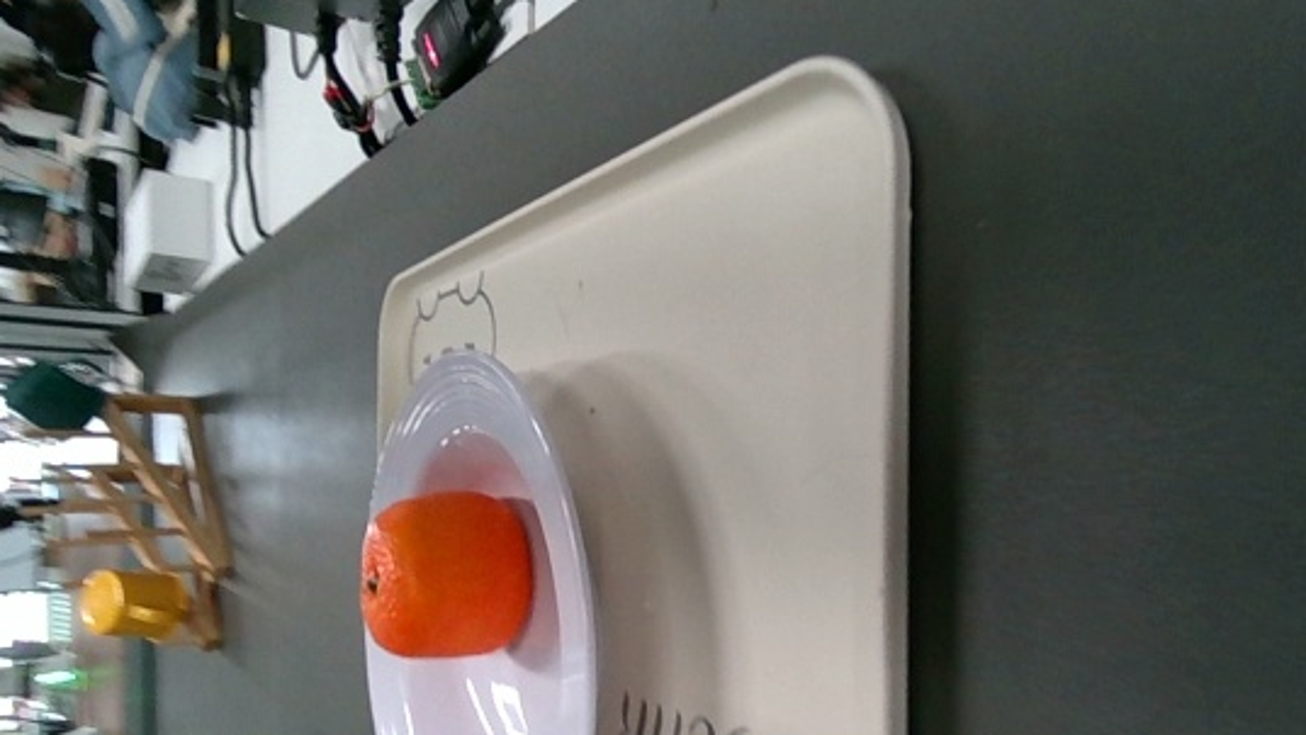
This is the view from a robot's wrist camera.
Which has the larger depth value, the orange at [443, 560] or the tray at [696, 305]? The orange.
